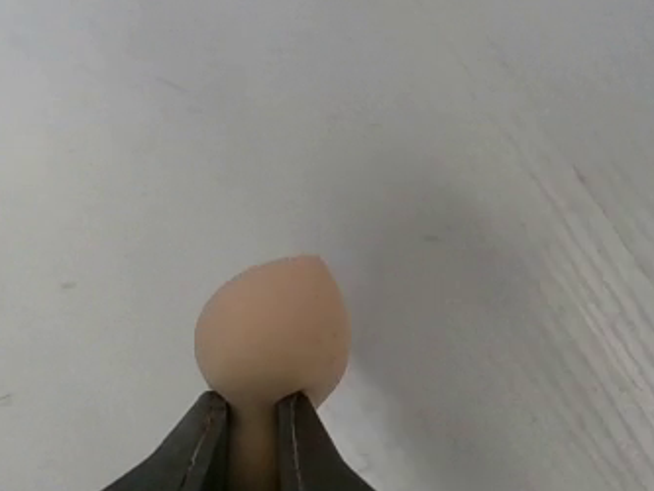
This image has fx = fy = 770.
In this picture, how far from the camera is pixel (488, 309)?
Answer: 0.218 metres.
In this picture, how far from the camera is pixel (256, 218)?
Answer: 0.234 metres.
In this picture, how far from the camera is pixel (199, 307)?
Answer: 0.236 metres.
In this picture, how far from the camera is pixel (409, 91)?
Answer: 0.225 metres.
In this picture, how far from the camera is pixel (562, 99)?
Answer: 0.217 metres.
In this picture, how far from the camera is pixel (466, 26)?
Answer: 0.223 metres.
